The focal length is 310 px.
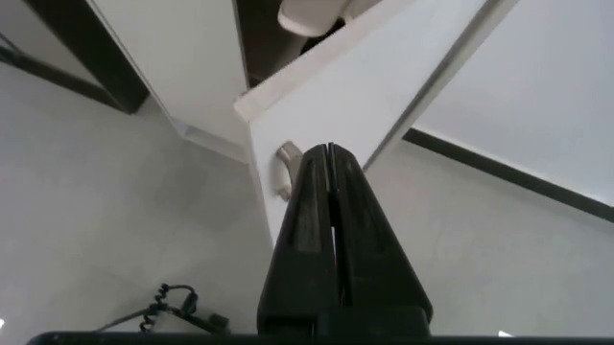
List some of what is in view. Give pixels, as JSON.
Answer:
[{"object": "coiled black cable", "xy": [173, 302]}]

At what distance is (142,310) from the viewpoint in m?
0.944

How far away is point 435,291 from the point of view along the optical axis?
103.4 cm

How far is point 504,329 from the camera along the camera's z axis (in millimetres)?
999

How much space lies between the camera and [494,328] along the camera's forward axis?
100.3cm
